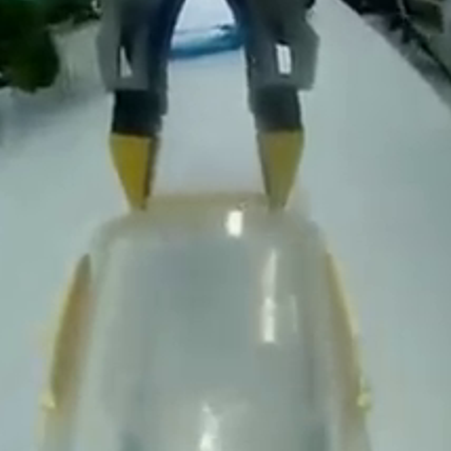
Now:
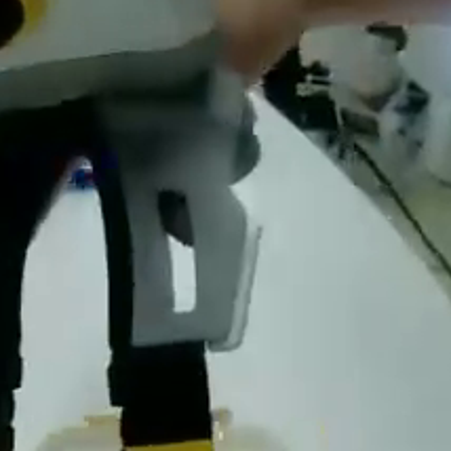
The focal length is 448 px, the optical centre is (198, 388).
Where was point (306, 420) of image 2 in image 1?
[355, 218]
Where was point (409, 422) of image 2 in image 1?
[438, 228]
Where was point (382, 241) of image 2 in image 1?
[426, 104]
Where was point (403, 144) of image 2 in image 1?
out of view
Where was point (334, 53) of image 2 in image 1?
out of view
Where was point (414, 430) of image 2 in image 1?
[441, 234]
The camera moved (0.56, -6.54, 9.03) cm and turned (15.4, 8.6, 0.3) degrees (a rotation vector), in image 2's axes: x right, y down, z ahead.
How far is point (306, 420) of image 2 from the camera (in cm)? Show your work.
Same point in image 1: (355, 218)
Lens distortion: too large to triangulate
Depth by eye ≈ 28.5 cm
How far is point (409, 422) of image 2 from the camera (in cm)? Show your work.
Same point in image 1: (438, 228)
Lens distortion: too large to triangulate
Depth by eye ≈ 28.0 cm
